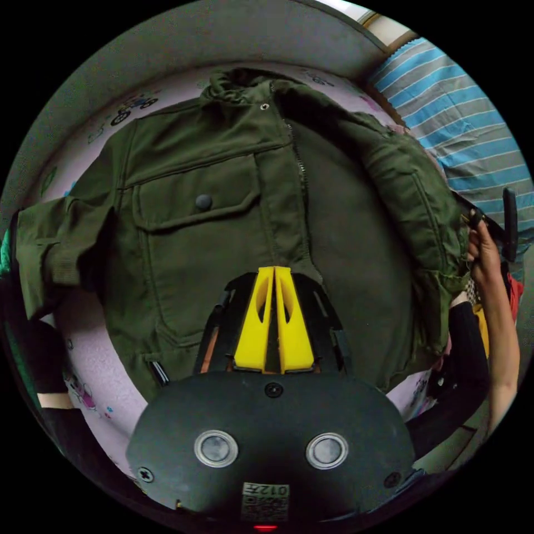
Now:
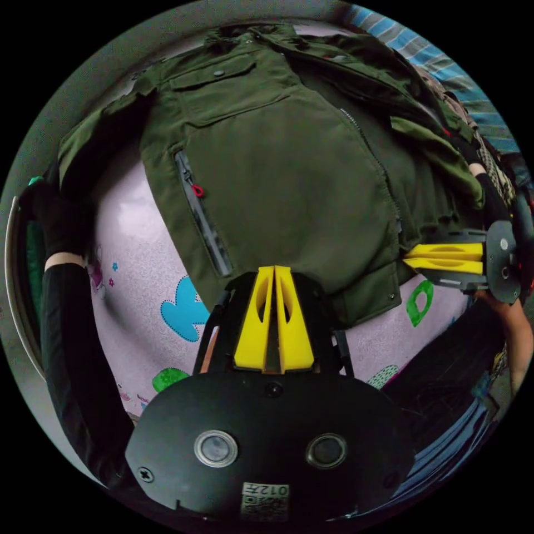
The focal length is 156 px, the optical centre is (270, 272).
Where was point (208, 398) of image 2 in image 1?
on the gripper
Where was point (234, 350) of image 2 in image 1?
on the gripper
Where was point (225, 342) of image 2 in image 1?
on the gripper
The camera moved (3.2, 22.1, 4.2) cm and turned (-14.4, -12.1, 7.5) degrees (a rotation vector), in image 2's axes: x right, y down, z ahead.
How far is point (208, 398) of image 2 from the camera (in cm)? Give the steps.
In image 1: it moves with the camera, so can't triangulate
Depth ≈ 4.2 cm
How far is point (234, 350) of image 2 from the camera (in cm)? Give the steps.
In image 1: it moves with the camera, so can't triangulate
Depth ≈ 6.5 cm
